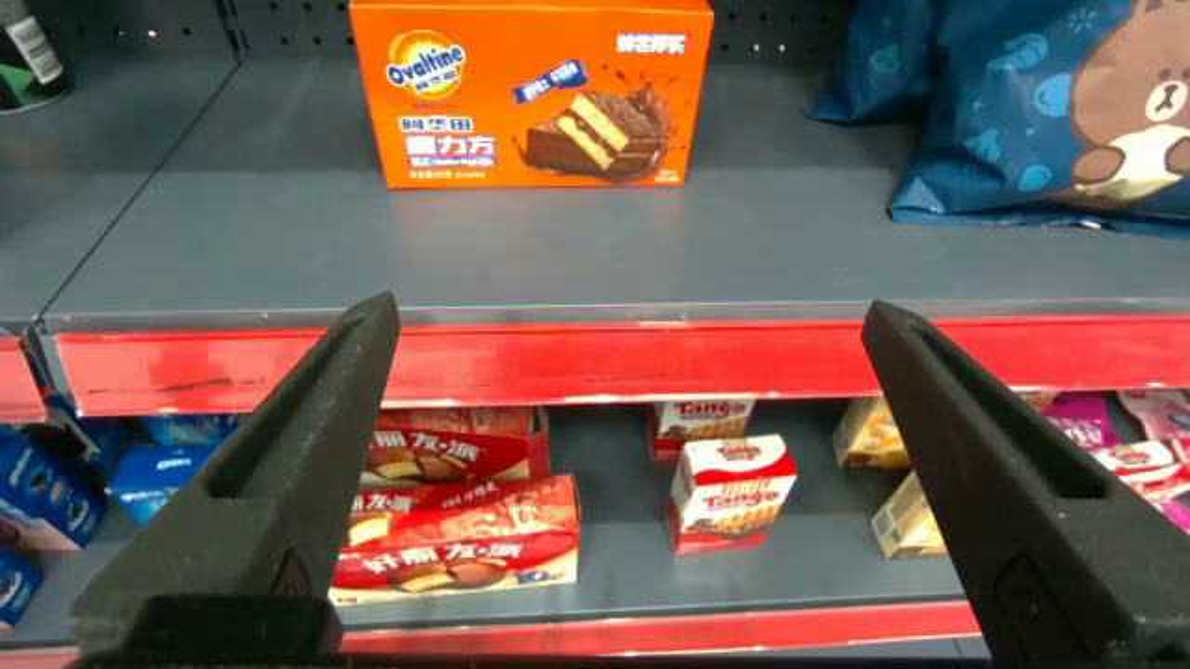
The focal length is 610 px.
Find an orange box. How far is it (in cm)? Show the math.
Pixel: (534, 93)
Edges: (367, 93), (698, 93)
Span in the image = 698 − 367 = 331 px
Physical span ≈ 16.3 cm
Distance from the camera = focal length × physical span ÷ span in the image = 610 × 16.3 ÷ 331 = 30.0 cm
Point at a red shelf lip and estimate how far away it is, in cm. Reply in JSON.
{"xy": [183, 370], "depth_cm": 27.1}
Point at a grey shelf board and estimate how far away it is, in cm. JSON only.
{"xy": [84, 147], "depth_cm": 35.8}
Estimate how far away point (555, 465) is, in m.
0.67
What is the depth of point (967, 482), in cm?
9.0
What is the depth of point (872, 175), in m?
0.38
